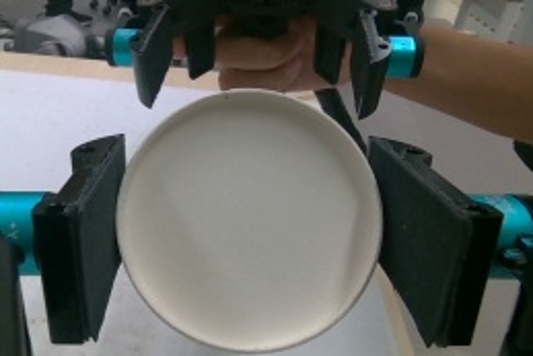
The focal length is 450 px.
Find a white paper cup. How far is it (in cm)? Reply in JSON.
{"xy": [250, 204], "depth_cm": 8.5}
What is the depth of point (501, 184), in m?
1.66
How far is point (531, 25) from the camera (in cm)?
362.8
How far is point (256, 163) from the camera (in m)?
0.08
